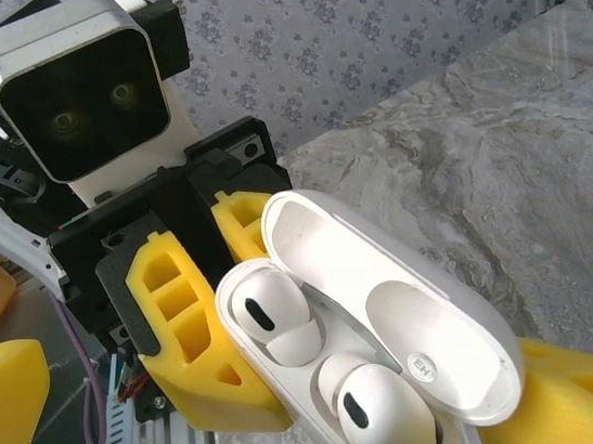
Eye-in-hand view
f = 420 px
[request] Sliding the lid straight sideways in the image until it meets the earbud near x=271, y=309, which direction would it travel: right or left?
[A] left
[B] right
[reply] [A]
[request] If a vertical crop line were drawn between the earbud near x=271, y=309 and the lid, which side, left or right, should you keep to retain the earbud near x=271, y=309?
[A] right
[B] left
[reply] [B]
